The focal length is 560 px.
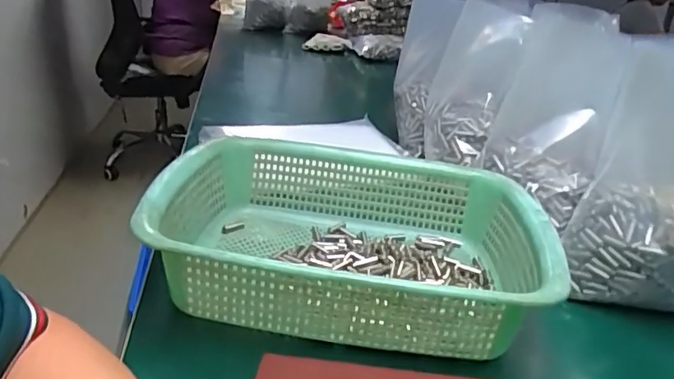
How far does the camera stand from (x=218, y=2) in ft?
7.01

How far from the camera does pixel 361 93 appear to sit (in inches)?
59.70

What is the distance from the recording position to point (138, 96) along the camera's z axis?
241.3 cm

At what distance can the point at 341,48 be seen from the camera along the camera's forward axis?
145.3 cm

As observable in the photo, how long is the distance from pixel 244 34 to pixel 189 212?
52.36 inches

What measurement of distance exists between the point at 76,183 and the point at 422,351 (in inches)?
97.95

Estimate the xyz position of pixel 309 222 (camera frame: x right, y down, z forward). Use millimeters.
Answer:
(-27, 32, 547)

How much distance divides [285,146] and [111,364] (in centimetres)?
27.8

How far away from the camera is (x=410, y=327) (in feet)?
1.21

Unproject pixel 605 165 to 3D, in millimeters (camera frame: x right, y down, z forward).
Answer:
(243, -22, 501)

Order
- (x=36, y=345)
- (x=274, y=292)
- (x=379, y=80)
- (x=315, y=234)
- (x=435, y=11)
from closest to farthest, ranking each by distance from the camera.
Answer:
(x=36, y=345) < (x=274, y=292) < (x=315, y=234) < (x=435, y=11) < (x=379, y=80)

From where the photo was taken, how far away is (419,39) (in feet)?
2.58

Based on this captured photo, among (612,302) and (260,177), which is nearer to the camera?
(612,302)

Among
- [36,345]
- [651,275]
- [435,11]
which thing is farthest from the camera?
[435,11]

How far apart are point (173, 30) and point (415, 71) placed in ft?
5.96

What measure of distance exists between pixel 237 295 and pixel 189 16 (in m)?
2.16

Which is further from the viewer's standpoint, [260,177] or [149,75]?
[149,75]

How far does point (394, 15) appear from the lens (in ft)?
5.08

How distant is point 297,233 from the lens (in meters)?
0.54

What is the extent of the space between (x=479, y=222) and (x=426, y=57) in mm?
339

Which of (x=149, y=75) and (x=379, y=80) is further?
(x=149, y=75)

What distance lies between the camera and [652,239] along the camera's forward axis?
1.411 ft

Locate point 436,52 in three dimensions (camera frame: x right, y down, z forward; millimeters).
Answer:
(140, -192, 775)
